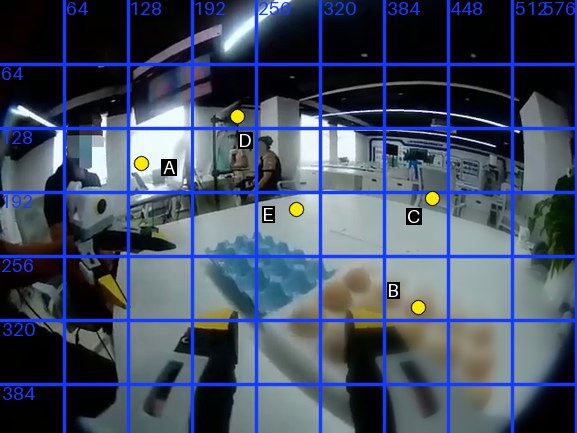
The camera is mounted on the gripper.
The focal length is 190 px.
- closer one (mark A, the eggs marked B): the eggs marked B
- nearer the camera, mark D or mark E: mark E
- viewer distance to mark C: 1.55 m
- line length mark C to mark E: 1.65 m
